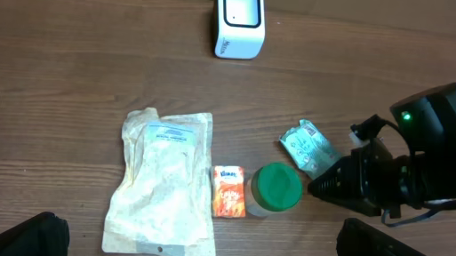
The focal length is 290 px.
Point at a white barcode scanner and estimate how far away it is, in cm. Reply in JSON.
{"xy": [239, 4], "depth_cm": 52.8}
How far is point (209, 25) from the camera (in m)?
0.595
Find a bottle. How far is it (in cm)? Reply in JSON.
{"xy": [273, 188], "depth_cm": 39.2}
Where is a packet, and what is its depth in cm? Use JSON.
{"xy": [228, 175], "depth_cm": 44.1}
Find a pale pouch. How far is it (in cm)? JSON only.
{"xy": [158, 224], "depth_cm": 40.3}
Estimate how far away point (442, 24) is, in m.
0.705
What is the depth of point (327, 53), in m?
0.629
